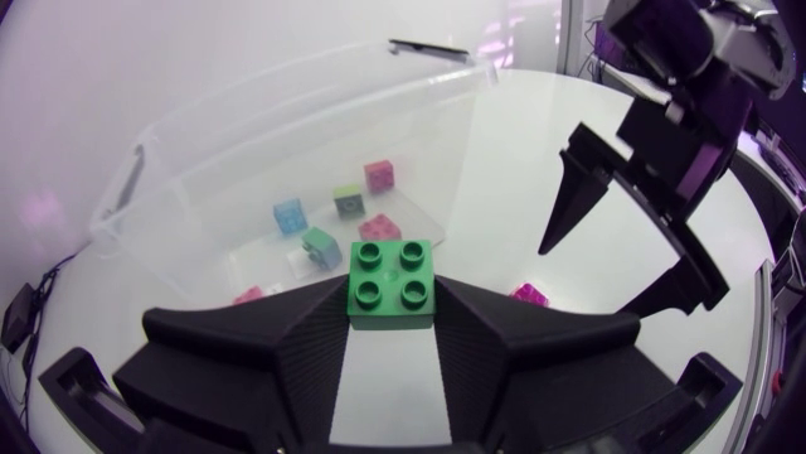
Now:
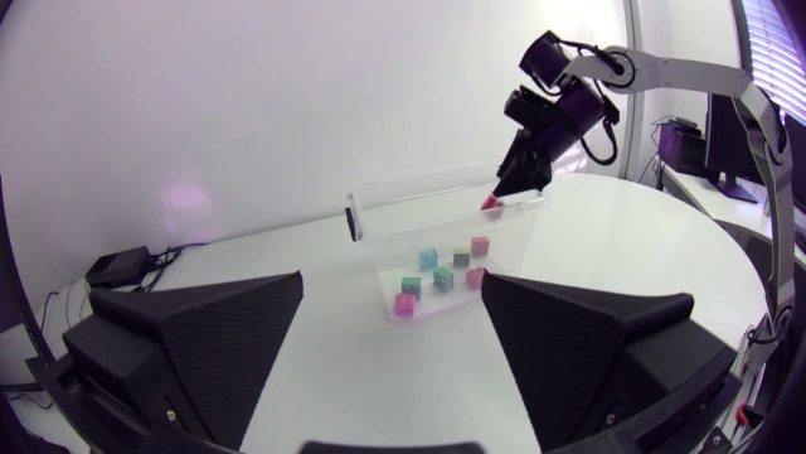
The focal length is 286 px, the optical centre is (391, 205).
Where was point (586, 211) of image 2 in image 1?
[529, 110]
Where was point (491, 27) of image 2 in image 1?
out of view
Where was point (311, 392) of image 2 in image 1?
out of view
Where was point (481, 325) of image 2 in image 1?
hidden
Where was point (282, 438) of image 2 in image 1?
out of view
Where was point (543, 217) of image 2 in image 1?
[472, 121]
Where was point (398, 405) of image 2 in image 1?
out of view
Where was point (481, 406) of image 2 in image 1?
out of view
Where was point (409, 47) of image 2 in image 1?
out of view
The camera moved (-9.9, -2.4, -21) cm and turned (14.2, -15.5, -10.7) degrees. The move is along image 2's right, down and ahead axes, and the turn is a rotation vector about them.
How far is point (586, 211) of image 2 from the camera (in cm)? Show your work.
Same point in image 1: (529, 110)
Lens distortion: too large to triangulate
Depth by eye: about 66.1 cm
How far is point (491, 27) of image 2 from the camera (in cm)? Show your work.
Same point in image 1: out of view, so can't triangulate
Depth by eye: about 69.7 cm
